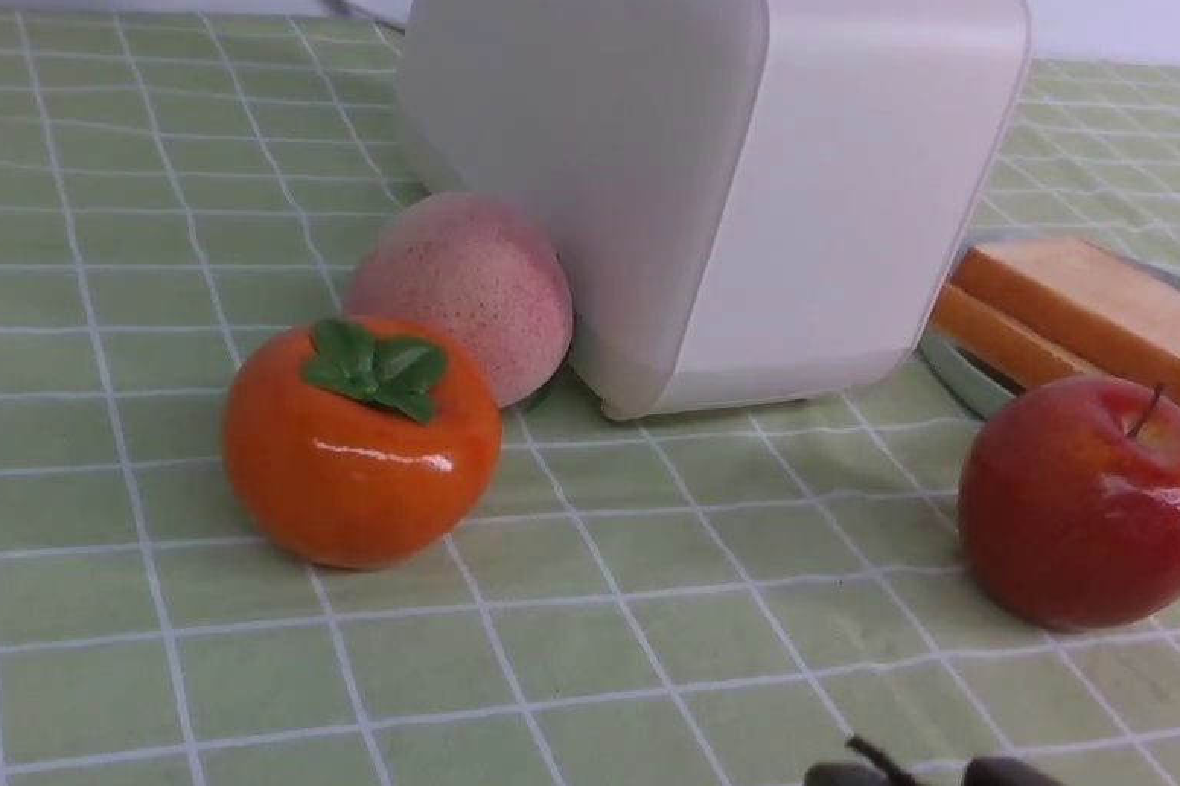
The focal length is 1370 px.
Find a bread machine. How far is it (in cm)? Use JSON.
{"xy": [717, 177], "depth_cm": 41.1}
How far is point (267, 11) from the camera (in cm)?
72.3
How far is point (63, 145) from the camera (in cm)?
56.7
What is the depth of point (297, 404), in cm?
36.8
